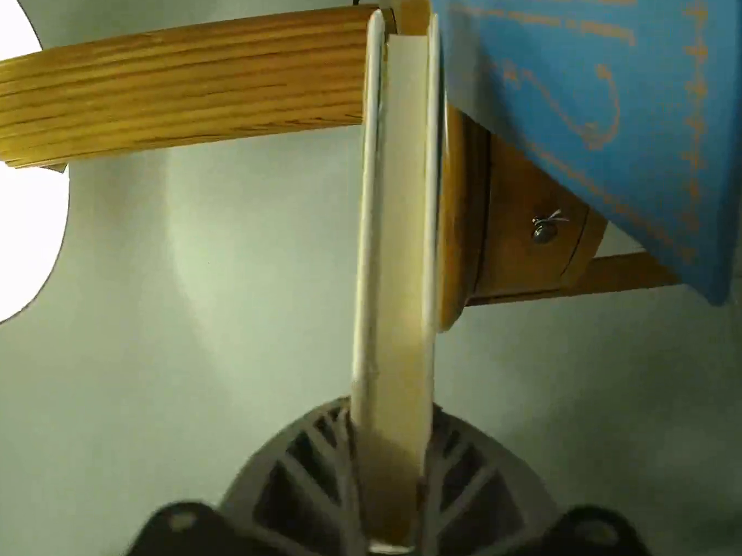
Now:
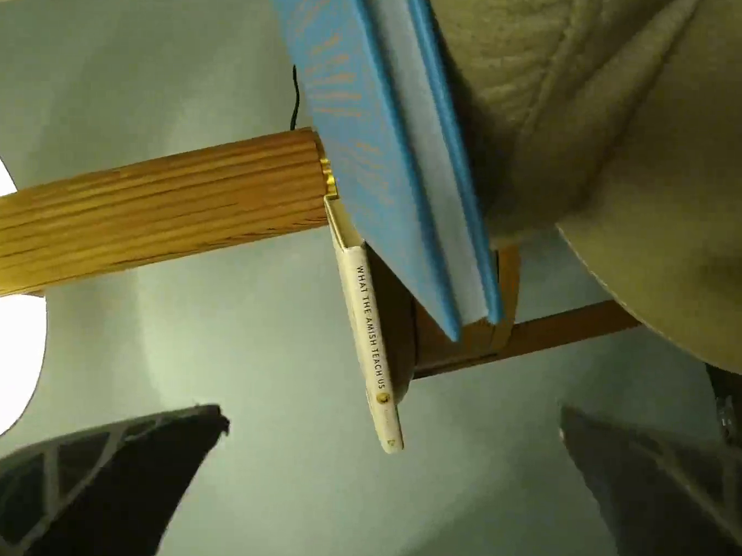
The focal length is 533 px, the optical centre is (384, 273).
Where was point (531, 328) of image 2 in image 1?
[604, 265]
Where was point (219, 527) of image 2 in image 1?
[234, 429]
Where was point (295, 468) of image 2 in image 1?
[317, 379]
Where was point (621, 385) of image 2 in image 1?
[670, 337]
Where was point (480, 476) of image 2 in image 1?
[508, 411]
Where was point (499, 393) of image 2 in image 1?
[540, 328]
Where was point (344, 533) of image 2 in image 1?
hidden
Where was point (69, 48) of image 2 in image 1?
out of view
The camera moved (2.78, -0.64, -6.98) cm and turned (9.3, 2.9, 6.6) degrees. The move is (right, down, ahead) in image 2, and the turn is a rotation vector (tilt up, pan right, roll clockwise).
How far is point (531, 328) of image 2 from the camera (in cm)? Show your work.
In image 1: (604, 265)
Lens distortion: small
Corrected for the turn = (604, 265) rotated by (-9.3, -2.9, -6.6) degrees = (577, 328)
Shift in x = 577 - 531 = 46 px
Pixels from centre = 577 - 384 = 193 px
Depth = (focal length * move right - pixels from centre * move ahead) / shift = (533 * 2.78 - 193 * (-6.98)) / 46 = (1481.74 - (-1347.14)) / 46 = 2828.88 / 46 = 61.5 cm
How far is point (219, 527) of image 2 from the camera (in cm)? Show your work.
In image 1: (234, 429)
Lens distortion: too large to triangulate
Depth ~ 84.5 cm
